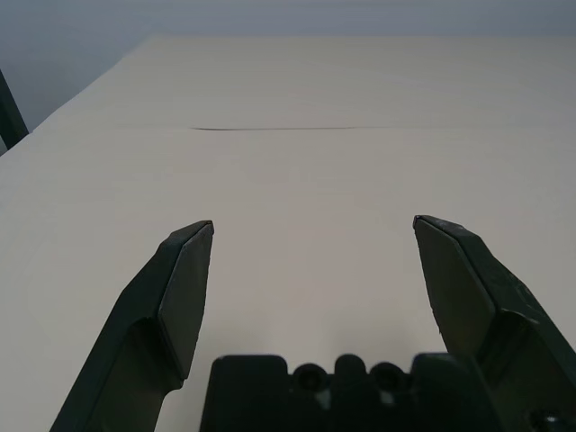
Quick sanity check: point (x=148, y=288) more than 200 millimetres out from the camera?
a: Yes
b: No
b
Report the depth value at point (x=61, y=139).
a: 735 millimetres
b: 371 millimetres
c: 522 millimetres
b
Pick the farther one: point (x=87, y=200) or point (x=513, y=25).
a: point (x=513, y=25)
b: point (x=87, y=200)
a
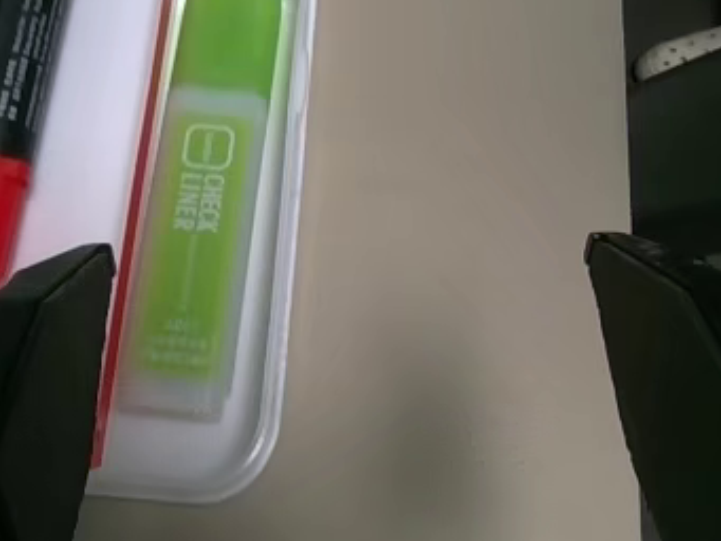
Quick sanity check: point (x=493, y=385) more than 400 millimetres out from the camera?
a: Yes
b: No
b
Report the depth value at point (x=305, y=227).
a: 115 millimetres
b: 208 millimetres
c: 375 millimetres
b
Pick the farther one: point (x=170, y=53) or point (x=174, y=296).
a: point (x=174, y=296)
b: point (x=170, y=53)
b
